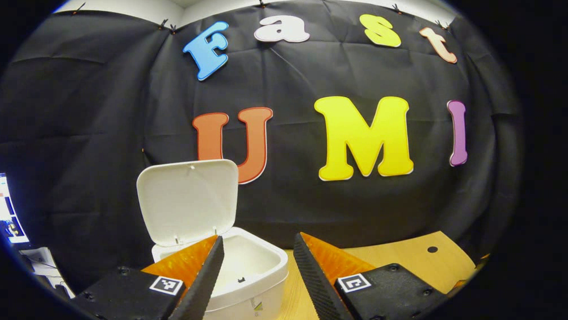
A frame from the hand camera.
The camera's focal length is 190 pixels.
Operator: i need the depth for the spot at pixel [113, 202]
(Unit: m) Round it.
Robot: 0.46
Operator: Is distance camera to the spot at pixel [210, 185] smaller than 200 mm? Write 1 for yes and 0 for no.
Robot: 0
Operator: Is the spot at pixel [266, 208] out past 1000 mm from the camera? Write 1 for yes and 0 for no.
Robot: 0
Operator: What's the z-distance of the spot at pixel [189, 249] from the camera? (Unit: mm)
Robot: 103
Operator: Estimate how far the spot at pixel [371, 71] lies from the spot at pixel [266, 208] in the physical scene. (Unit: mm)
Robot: 660
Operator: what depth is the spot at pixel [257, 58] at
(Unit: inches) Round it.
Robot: 23
